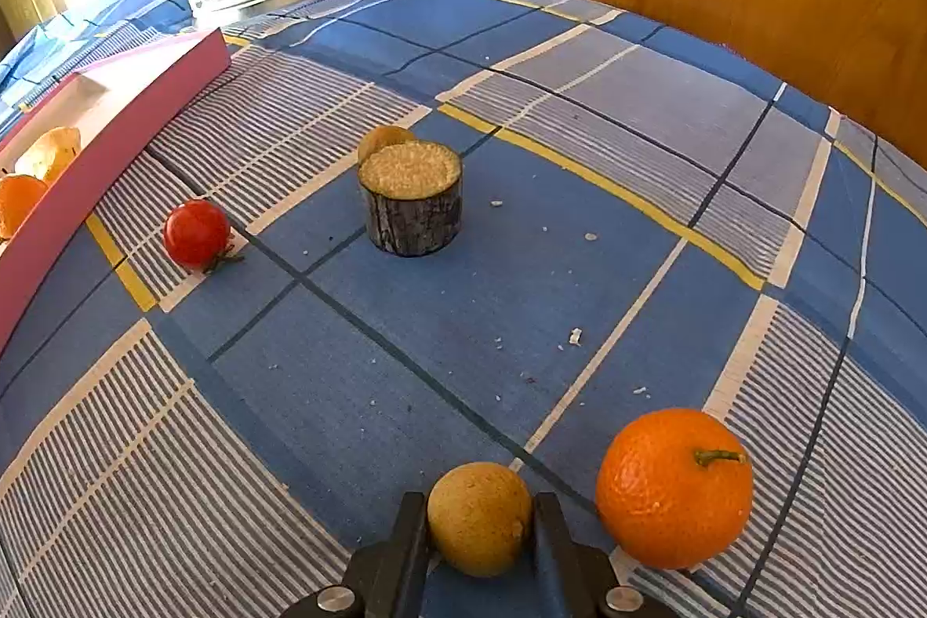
> Turn the photo upside down with a half-turn. Is the red cherry tomato at pixel (197,234) then to the right or left of the bigger orange at pixel (674,488)?
[A] right
[B] left
[A] right
> If tape were laid horizontally from the left edge of the picture, which would it reach using less tape, the small tan round fruit at pixel (479,518) or the bigger orange at pixel (674,488)?
[A] the small tan round fruit
[B] the bigger orange
[A] the small tan round fruit
> Suppose the small tan round fruit at pixel (479,518) and the red cherry tomato at pixel (197,234) trade spots. Would the small tan round fruit at pixel (479,518) then be the one farther left in the image?
[A] yes
[B] no
[A] yes
> Would a camera move just long enough to touch the red cherry tomato at pixel (197,234) be too short to touch the bigger orange at pixel (674,488)?
[A] yes
[B] no
[B] no
